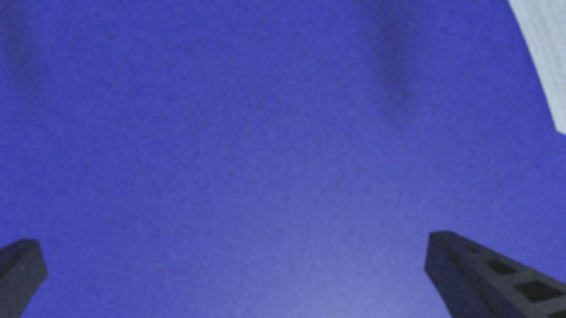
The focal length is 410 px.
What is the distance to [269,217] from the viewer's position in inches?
4.71

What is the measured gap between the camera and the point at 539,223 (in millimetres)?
122

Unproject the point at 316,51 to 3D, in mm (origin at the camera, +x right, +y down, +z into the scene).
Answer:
(9, -28, 105)

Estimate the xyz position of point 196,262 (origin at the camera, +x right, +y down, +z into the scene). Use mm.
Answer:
(-27, 33, 124)

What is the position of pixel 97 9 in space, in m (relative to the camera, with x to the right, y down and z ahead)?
(-0.052, -0.042, 0.101)

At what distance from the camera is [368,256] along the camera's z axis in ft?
0.406

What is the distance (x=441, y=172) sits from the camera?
0.379 feet

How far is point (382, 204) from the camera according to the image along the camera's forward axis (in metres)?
0.119

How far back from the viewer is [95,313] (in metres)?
0.132

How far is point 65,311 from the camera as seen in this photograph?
0.434ft

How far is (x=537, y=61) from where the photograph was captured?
10.2cm

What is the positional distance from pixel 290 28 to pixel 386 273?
0.081 metres

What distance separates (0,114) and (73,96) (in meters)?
0.030

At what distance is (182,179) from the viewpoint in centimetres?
11.6

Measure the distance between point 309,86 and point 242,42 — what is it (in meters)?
0.021
